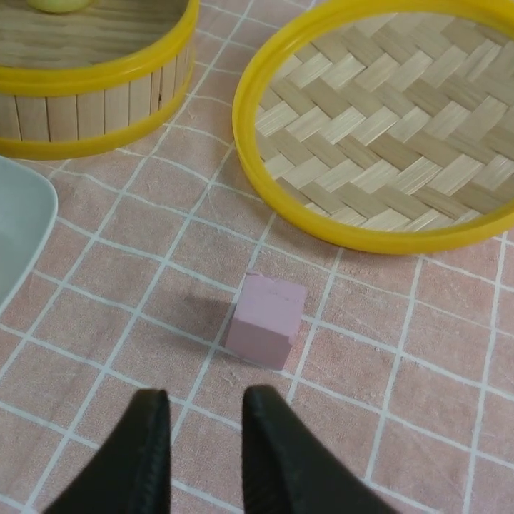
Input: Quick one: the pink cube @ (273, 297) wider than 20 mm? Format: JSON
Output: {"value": true}
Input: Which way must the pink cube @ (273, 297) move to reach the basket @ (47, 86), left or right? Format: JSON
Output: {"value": "left"}
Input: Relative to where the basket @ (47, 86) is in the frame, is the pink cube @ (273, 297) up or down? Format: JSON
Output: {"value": "down"}
